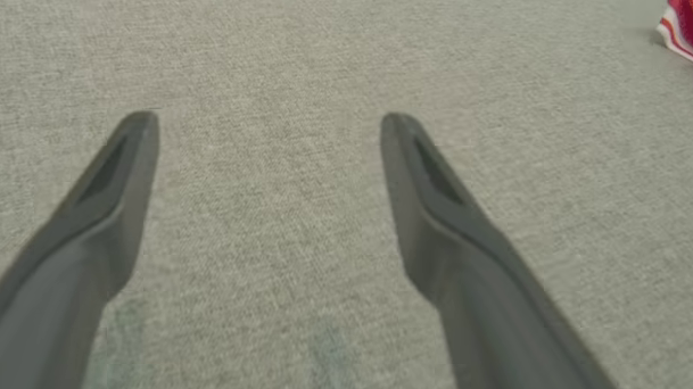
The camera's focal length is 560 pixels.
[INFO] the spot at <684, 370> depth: 0.172 metres
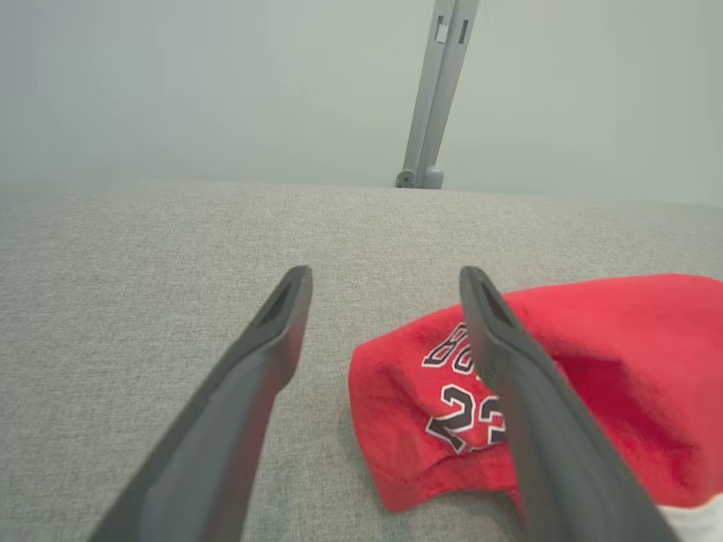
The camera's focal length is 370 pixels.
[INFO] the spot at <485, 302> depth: 0.091 metres
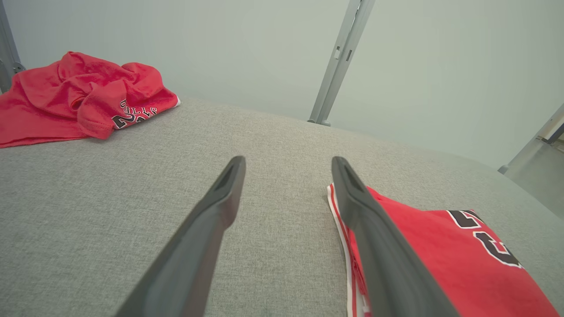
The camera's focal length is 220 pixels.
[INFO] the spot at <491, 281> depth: 0.180 metres
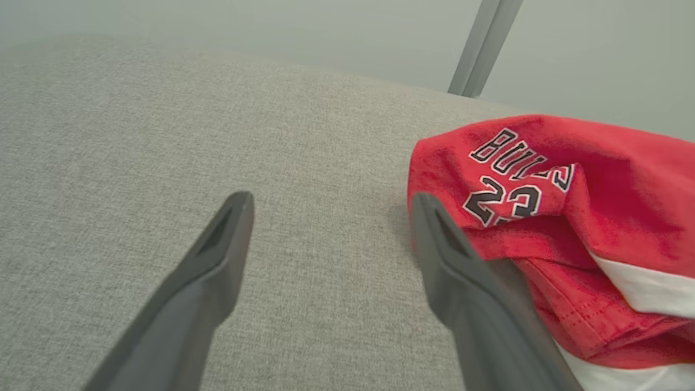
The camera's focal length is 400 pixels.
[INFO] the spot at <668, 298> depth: 0.175 metres
